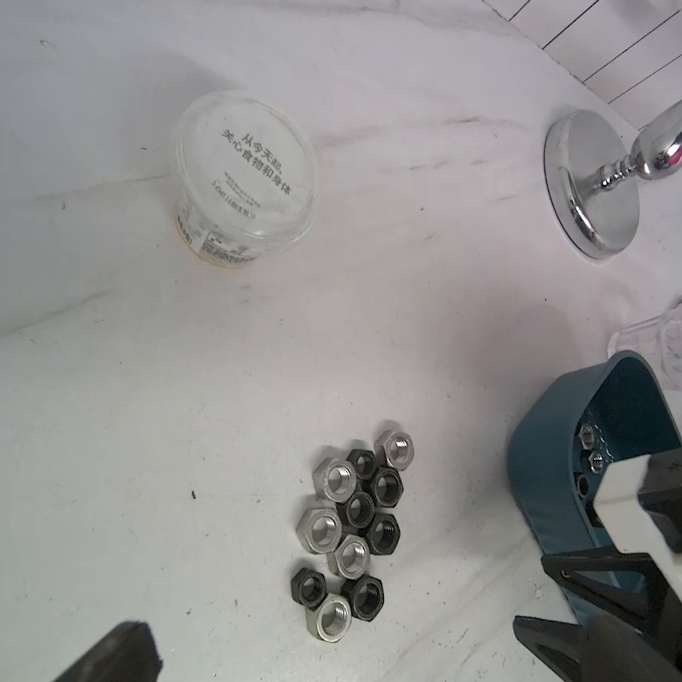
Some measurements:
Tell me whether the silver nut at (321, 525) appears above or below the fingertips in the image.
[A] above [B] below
[A]
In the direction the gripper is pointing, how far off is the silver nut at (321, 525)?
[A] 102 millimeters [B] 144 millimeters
[B]
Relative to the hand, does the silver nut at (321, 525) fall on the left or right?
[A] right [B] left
[B]
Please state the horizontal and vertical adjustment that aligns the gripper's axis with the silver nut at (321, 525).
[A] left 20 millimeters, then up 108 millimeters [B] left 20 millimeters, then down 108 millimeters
[B]
